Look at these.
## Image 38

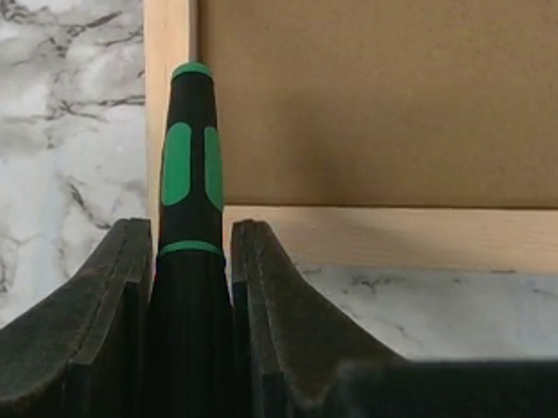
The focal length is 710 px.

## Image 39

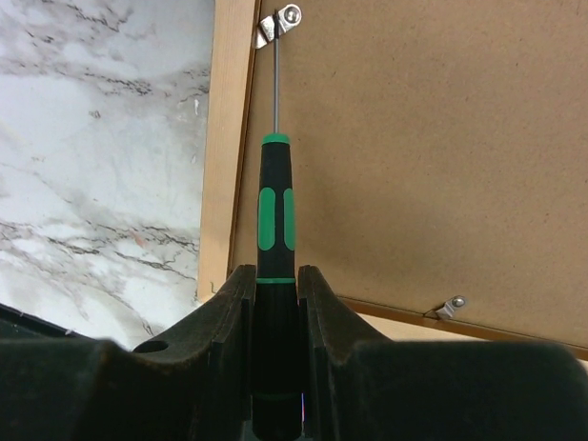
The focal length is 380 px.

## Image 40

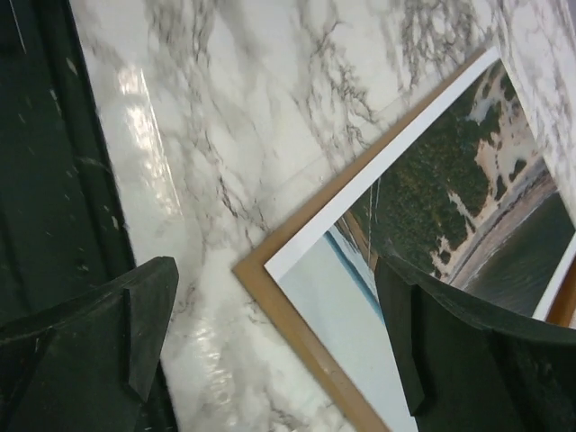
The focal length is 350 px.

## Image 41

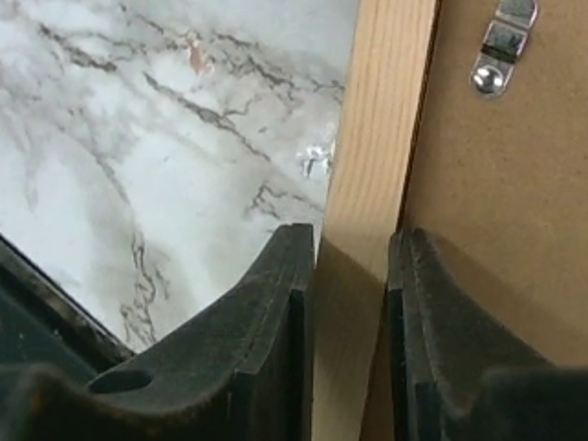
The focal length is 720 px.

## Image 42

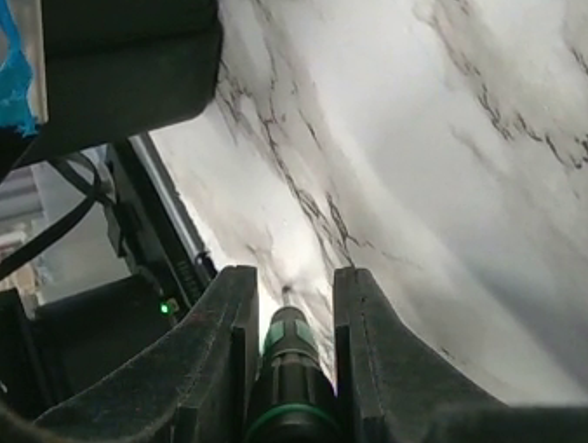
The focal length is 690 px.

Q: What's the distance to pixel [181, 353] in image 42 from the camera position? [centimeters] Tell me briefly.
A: Estimated at 9.5cm.
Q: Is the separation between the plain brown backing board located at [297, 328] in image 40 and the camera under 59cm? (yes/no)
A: Yes.
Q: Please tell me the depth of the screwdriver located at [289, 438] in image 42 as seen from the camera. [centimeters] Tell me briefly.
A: 9.2cm.
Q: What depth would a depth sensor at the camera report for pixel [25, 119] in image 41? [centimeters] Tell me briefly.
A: Approximately 24.4cm.
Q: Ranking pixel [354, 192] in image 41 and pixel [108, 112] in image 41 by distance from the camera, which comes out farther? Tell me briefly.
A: Pixel [108, 112] in image 41 is the farther one.
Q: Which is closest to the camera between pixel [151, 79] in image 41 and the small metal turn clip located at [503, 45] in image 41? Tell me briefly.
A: The small metal turn clip located at [503, 45] in image 41 is nearer.
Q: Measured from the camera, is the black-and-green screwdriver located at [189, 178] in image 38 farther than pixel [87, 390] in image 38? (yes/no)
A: Yes.
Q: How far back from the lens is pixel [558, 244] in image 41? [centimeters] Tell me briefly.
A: It's 14.5cm away.
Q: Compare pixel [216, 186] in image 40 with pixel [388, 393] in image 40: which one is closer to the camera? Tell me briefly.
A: Pixel [216, 186] in image 40 is closest.
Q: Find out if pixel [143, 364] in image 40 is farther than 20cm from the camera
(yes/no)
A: No.
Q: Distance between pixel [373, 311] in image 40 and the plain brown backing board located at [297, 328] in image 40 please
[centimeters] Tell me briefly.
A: About 7.7cm, straight-line.
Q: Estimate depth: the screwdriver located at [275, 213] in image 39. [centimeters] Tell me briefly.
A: 12.0cm, roughly.
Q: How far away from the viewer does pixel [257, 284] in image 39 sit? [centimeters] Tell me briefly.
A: Somewhere near 11.9cm.
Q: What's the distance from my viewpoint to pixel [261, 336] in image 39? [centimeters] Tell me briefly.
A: 11.0cm, roughly.
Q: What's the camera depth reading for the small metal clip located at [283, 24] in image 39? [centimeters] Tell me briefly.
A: Estimated at 14.1cm.
